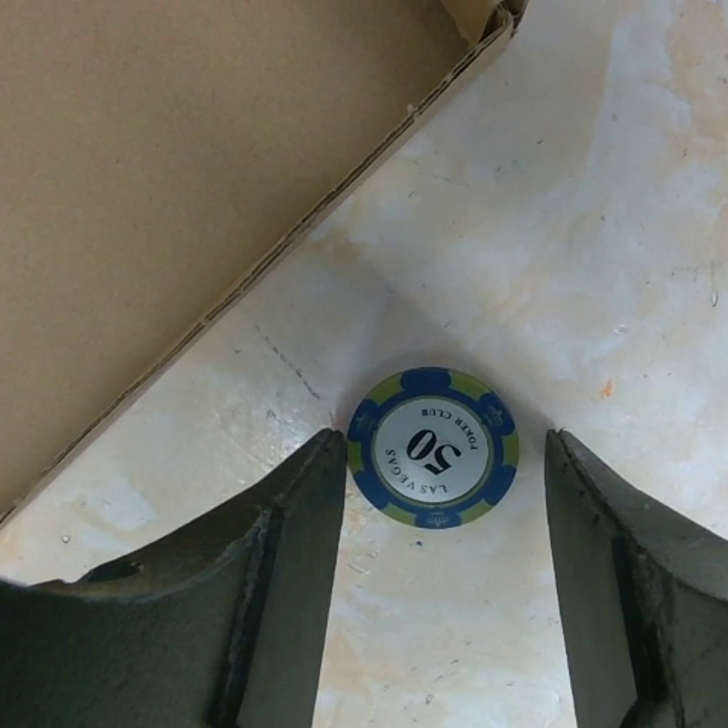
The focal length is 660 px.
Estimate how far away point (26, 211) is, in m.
0.14
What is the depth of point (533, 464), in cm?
15.4
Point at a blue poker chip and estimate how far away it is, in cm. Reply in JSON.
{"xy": [434, 448], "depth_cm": 14.9}
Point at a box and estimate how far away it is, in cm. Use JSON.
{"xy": [69, 158], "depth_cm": 13.7}
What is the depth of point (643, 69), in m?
0.13
